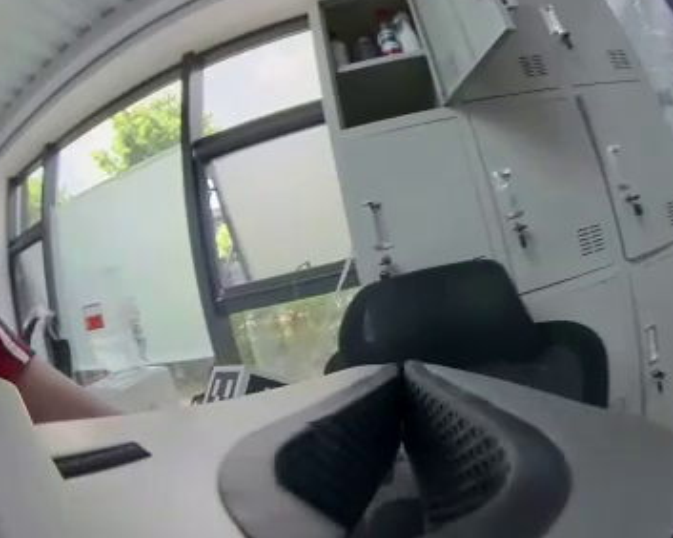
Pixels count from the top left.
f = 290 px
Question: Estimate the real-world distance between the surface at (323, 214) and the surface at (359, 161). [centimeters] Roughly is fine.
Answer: Looks like 86 cm.

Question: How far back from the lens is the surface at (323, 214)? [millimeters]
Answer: Approximately 1464 mm.

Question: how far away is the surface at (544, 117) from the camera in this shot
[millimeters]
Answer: Roughly 494 mm.

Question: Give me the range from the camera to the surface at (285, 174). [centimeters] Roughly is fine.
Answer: 150 cm from the camera.

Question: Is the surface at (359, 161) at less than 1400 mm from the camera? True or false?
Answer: True

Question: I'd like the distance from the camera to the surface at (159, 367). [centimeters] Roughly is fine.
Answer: 131 cm from the camera.

